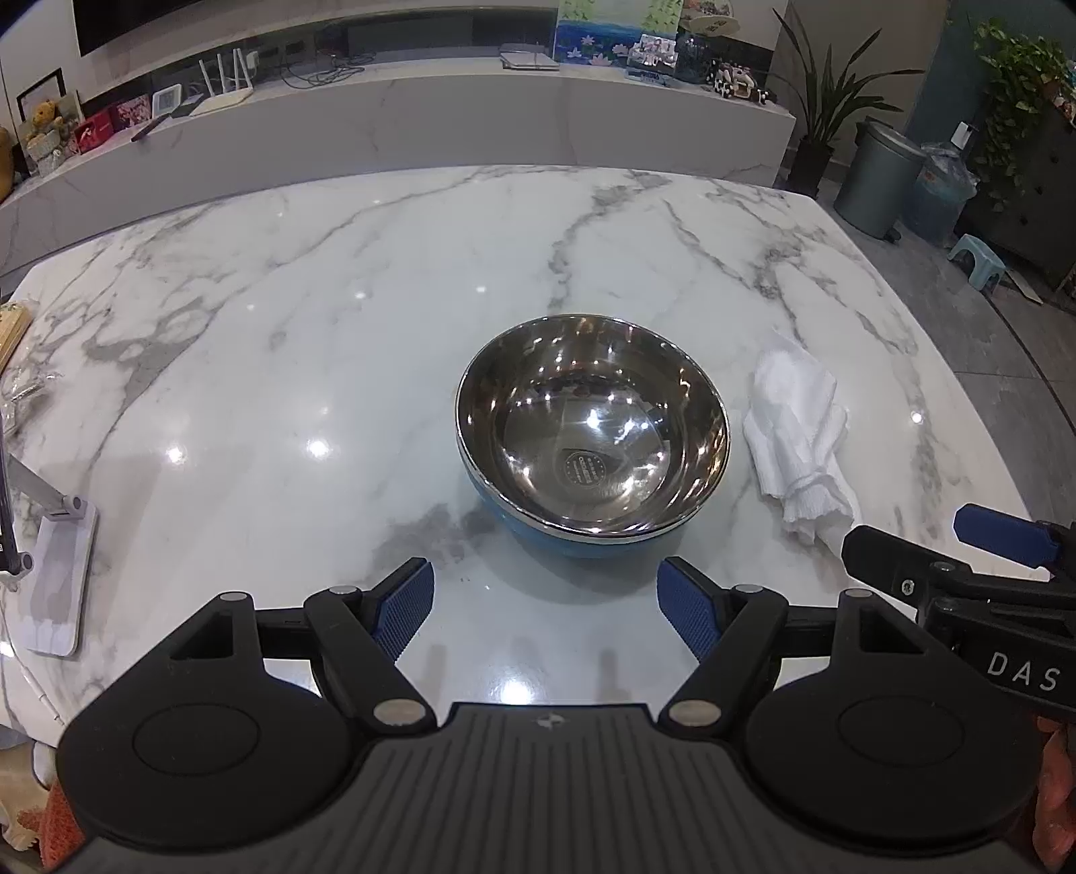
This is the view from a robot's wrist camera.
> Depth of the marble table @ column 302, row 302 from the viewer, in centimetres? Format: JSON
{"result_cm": 34.9}
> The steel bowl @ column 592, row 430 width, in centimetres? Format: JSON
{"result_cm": 12.5}
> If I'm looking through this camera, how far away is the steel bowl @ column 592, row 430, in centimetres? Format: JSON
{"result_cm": 26.2}
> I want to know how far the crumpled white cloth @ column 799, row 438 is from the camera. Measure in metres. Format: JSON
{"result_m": 0.285}
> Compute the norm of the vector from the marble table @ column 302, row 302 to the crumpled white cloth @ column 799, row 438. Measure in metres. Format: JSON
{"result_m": 0.371}
